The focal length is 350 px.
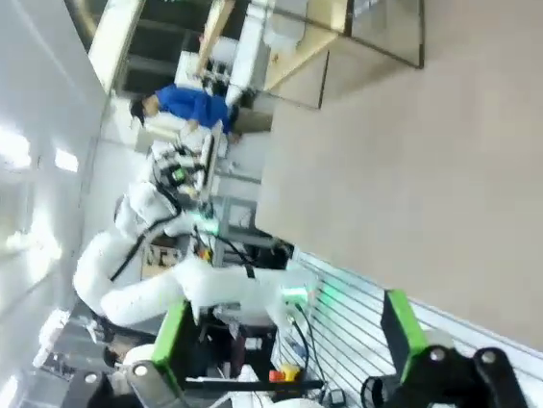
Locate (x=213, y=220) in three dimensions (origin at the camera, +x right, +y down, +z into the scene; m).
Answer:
(-0.442, 0.129, 2.618)

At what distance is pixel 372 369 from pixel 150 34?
6.61m

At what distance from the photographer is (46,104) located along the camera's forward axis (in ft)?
10.01

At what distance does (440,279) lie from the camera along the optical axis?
43.0 cm

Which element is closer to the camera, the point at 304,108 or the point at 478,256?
the point at 478,256

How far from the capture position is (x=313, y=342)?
97.6 centimetres

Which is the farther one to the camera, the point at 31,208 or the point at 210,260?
the point at 31,208

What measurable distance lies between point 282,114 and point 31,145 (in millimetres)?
3020

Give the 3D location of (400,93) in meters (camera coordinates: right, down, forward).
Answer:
(0.234, -0.200, 0.575)

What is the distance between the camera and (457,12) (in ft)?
1.44

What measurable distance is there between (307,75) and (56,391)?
392.8 centimetres

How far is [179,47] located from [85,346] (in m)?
5.33

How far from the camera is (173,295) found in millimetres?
988

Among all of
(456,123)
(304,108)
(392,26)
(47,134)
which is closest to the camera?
(456,123)

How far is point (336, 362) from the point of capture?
848 millimetres

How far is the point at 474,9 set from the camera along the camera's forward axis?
405mm

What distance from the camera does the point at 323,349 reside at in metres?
0.92

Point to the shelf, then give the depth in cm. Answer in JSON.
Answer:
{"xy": [332, 0], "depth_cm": 51.6}
